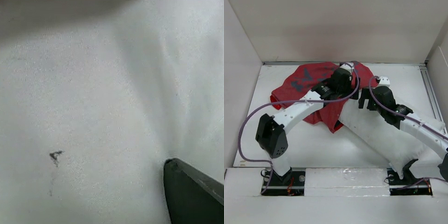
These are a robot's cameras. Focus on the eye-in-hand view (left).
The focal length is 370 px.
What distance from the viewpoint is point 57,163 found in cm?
14.7

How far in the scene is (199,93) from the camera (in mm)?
154

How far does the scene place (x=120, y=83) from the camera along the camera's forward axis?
0.157 m

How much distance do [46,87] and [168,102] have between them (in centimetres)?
5.1

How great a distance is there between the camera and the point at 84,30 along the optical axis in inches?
6.30

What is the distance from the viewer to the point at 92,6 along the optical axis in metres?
0.161

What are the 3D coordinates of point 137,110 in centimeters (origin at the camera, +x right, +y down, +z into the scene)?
(1.0, -0.1, 15.5)

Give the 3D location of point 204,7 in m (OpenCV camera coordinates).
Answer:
(0.038, -0.044, 0.158)

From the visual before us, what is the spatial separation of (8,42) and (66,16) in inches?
1.10

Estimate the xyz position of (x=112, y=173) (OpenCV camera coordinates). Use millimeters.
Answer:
(0, 25, 147)

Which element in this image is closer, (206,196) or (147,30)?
(206,196)

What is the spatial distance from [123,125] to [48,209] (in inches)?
1.82

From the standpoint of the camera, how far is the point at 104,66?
0.158 meters

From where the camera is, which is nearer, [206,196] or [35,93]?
[206,196]

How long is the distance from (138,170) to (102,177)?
1.5 cm

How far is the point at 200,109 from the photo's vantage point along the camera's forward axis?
15.4cm

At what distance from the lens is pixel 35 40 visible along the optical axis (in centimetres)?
15.8

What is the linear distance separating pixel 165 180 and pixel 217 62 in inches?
2.10

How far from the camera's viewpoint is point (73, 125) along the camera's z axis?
15.0 centimetres

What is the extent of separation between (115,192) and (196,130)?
0.138 ft
